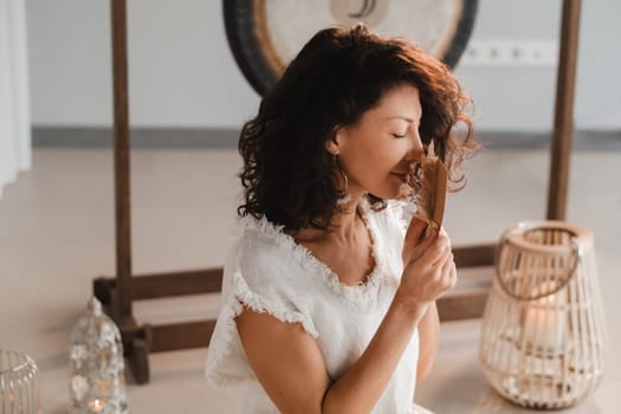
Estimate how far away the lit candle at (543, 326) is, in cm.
225.4
